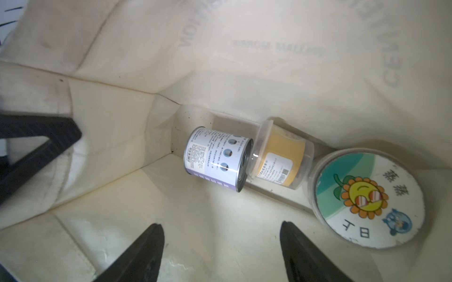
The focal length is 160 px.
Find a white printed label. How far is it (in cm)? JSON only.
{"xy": [276, 166], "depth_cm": 18.2}
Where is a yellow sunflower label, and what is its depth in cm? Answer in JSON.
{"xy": [369, 196], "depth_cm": 14.3}
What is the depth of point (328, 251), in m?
0.21
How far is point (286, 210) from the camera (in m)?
0.23
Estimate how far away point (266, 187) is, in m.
0.24
